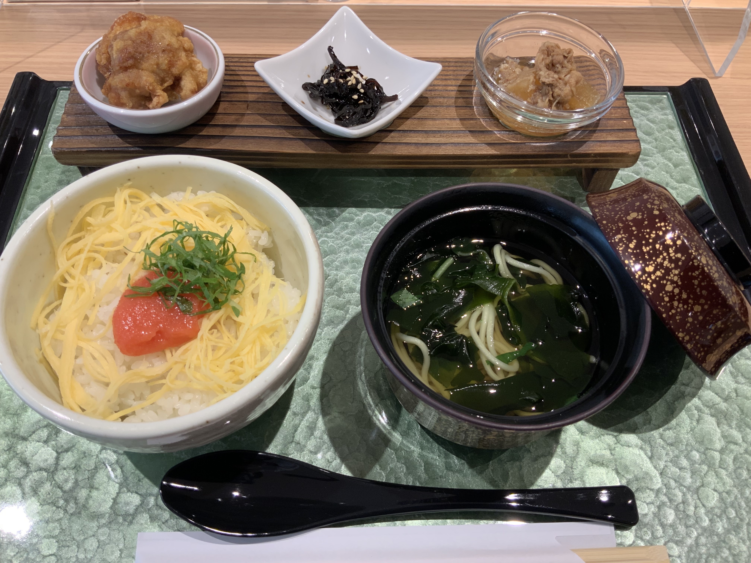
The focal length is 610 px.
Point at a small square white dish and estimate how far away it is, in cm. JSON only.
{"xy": [354, 54], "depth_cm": 35.6}
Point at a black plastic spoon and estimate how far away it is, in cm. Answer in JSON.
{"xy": [348, 498], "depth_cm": 24.1}
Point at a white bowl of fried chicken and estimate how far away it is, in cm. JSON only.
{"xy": [150, 74], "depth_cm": 30.3}
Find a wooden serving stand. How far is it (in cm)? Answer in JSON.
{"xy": [394, 145], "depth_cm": 31.4}
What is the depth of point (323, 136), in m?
0.315
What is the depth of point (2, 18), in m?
0.427
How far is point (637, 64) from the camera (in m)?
0.417
